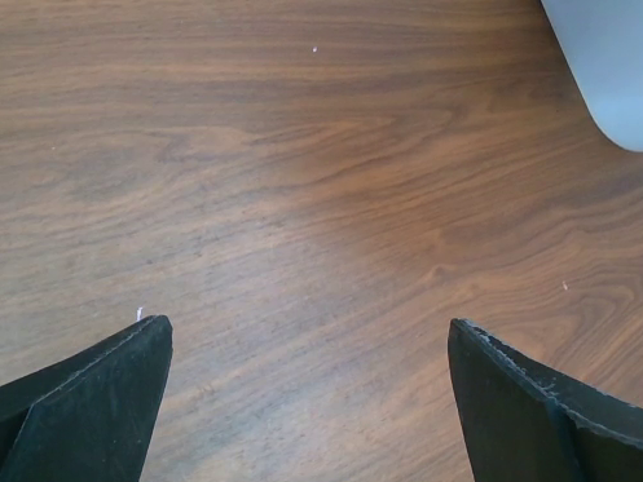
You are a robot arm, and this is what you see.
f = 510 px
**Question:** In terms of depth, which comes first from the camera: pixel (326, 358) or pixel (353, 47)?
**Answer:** I'd say pixel (326, 358).

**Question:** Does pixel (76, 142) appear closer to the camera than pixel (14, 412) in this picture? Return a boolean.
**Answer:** False

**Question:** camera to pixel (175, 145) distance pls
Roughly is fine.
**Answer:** About 307 mm from the camera.

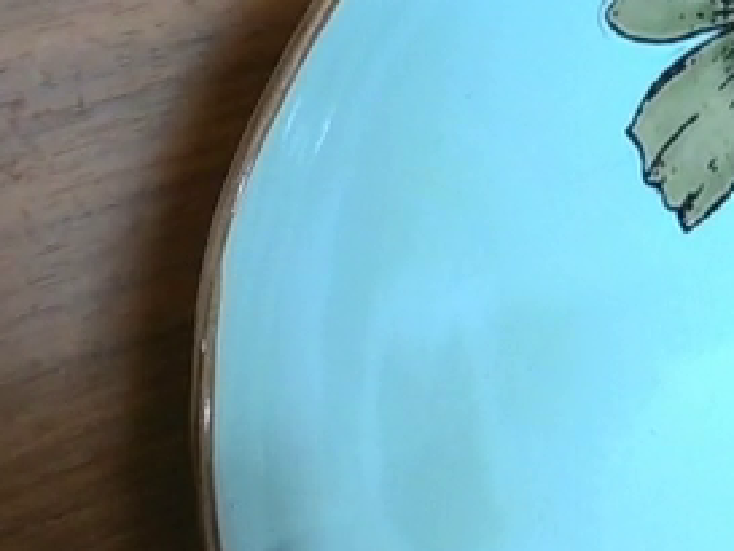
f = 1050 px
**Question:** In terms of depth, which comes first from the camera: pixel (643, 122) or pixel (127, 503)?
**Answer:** I'd say pixel (127, 503).

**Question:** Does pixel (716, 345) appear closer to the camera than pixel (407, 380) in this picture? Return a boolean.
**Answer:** False

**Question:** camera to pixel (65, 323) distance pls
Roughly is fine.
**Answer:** About 160 mm from the camera.

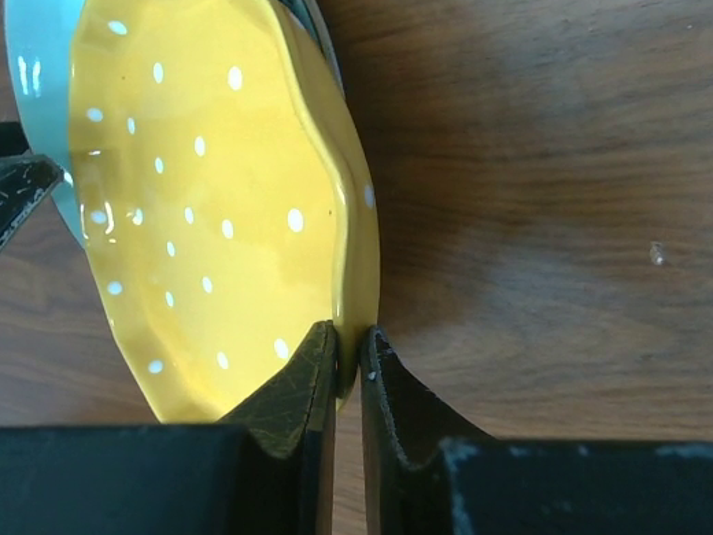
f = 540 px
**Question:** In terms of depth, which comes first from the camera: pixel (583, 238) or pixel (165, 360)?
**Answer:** I'd say pixel (583, 238).

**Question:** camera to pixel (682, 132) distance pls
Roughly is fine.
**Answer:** About 156 mm from the camera.

